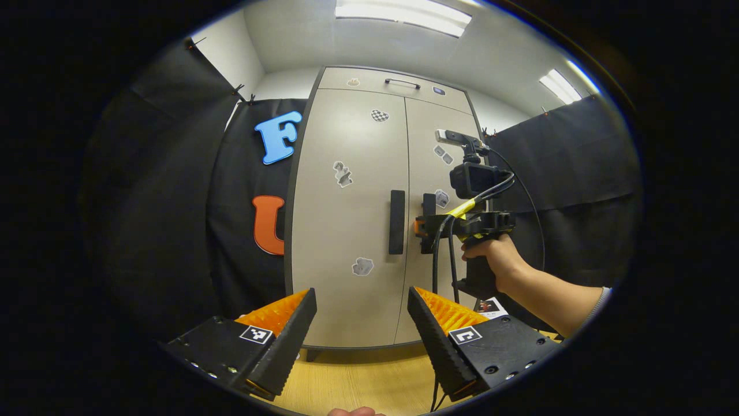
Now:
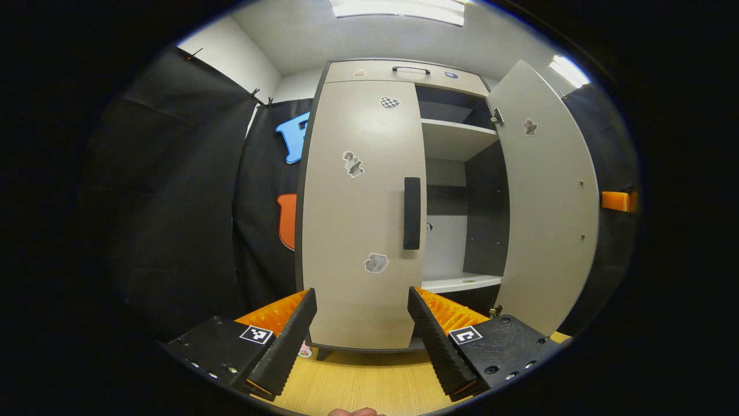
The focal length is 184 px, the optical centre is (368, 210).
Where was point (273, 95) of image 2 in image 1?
[255, 91]
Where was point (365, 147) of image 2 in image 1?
[354, 158]
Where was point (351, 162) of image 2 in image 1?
[341, 172]
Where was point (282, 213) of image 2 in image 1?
[258, 215]
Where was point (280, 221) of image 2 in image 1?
[256, 223]
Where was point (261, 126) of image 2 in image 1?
[240, 123]
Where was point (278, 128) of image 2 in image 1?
[257, 127]
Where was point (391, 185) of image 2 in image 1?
[378, 196]
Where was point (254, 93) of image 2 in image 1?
[238, 89]
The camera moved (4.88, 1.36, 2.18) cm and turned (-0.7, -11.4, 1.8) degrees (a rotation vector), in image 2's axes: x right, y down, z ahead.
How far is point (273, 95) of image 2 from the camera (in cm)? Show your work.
In image 1: (255, 91)
Lens distortion: too large to triangulate
Depth ≈ 102.9 cm
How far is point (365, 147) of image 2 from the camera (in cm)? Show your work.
In image 1: (354, 158)
Lens distortion: too large to triangulate
Depth ≈ 34.6 cm
